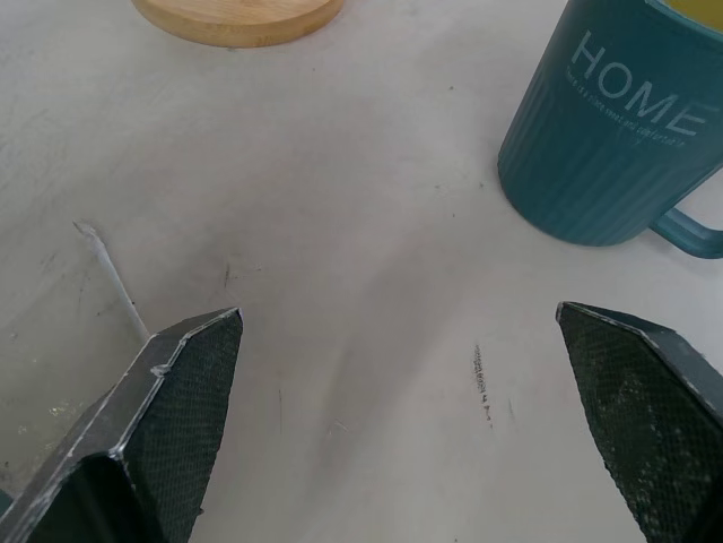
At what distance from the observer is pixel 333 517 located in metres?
0.123

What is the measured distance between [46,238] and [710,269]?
25.1cm

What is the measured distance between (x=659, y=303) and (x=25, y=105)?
0.887ft

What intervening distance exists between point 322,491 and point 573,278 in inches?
4.60

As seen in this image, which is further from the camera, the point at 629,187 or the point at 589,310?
the point at 629,187

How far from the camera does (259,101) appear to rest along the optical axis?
202 millimetres

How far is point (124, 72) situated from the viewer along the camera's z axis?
205 mm

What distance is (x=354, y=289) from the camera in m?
0.159

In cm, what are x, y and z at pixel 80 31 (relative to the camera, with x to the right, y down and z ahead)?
(-13.5, -11.8, 21.6)

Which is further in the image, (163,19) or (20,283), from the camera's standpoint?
(163,19)

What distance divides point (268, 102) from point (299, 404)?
136 millimetres

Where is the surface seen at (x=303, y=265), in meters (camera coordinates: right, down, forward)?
(-0.019, -0.002, 0.163)

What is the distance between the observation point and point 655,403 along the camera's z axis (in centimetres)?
6.8

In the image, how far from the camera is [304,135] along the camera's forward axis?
0.194 m

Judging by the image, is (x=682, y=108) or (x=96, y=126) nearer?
(x=682, y=108)

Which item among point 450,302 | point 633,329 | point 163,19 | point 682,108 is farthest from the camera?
point 163,19

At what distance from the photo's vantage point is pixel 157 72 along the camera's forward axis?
0.207 meters

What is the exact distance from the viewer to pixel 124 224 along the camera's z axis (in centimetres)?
16.7

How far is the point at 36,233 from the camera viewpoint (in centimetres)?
16.2

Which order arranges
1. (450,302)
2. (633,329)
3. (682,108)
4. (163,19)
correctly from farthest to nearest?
(163,19) → (450,302) → (682,108) → (633,329)

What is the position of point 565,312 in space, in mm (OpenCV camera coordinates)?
(47, 9, 99)

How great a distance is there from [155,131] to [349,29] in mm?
113

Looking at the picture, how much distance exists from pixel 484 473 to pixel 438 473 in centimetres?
1.4
